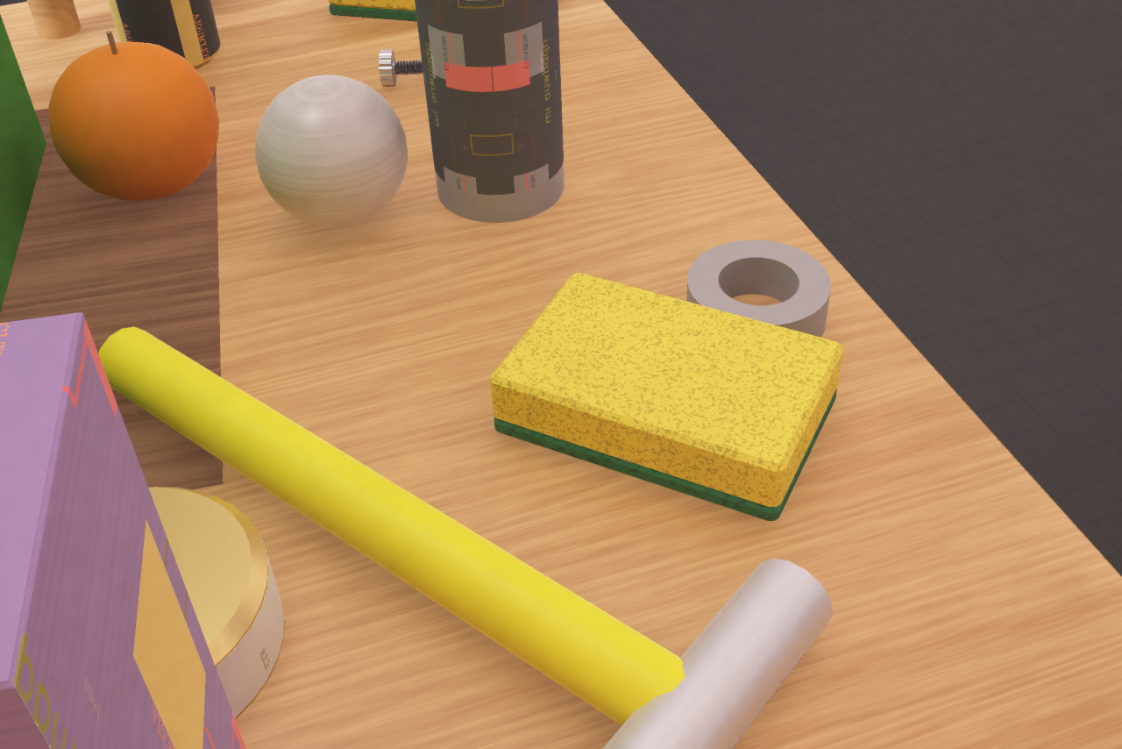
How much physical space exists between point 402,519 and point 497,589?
0.042 m

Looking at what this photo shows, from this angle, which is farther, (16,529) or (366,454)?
(366,454)

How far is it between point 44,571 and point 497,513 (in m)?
0.244

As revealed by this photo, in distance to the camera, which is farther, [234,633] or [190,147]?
[190,147]

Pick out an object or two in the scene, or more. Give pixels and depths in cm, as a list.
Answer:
- sponge (670,393): 42.0 cm

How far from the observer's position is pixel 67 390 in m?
0.206

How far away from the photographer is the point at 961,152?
7.035ft

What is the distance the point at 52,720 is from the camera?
174 mm

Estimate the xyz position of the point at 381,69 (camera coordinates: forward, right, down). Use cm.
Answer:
(63.8, -9.5, -16.1)

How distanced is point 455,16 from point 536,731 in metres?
0.285

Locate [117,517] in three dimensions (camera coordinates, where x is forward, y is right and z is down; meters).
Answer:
(0.225, -0.083, 0.027)

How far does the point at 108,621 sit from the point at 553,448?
24.0 centimetres

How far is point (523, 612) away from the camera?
0.355 meters

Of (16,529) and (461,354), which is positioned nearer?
(16,529)

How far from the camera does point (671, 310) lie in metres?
0.454

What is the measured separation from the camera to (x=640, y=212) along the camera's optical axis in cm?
55.3

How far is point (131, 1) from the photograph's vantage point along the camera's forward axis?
63.7 cm

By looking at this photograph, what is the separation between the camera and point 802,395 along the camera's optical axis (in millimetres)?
417
